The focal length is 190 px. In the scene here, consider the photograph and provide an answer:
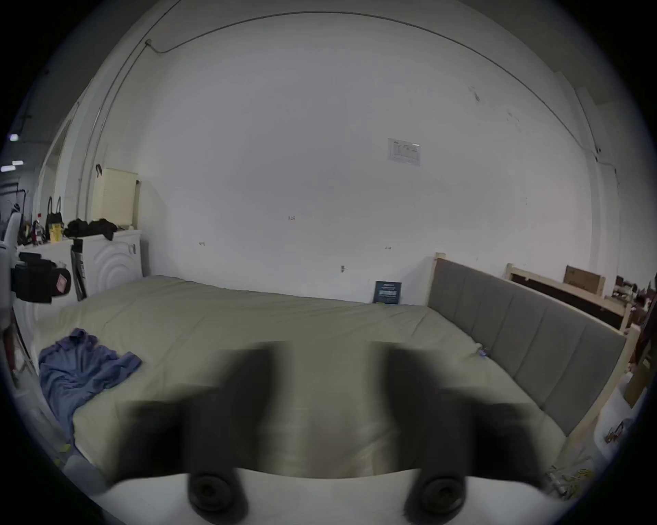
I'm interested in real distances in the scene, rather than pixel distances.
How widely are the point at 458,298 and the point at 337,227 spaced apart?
31.17 inches

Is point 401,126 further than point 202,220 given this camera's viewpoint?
No

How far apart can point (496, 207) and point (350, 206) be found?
1.204m

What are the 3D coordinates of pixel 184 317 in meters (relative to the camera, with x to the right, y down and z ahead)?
(-0.632, 0.238, 0.680)

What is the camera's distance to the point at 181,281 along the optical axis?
1.088 metres

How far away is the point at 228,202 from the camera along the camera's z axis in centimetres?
113.8

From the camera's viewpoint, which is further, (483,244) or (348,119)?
(483,244)

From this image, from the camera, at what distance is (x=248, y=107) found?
1013 mm

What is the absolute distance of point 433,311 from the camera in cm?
100.6

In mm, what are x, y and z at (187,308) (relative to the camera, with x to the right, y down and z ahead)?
(-682, 220, 762)

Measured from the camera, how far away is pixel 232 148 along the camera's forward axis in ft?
3.519

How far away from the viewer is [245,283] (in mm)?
1226

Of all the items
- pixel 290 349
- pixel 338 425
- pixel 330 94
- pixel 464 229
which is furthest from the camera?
pixel 464 229

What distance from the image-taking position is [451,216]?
1.146 m

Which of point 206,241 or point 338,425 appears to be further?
point 206,241

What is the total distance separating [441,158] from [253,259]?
4.760 ft

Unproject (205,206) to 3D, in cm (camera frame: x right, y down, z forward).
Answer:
(-85.8, -38.8, 114.1)

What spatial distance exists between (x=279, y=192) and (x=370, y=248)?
663mm

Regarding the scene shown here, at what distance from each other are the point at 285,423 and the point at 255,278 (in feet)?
3.296

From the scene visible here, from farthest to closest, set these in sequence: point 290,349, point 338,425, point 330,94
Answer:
point 330,94 > point 290,349 > point 338,425

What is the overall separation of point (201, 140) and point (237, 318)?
1.303 meters

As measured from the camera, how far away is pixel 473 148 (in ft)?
3.423

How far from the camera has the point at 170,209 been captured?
1138 mm
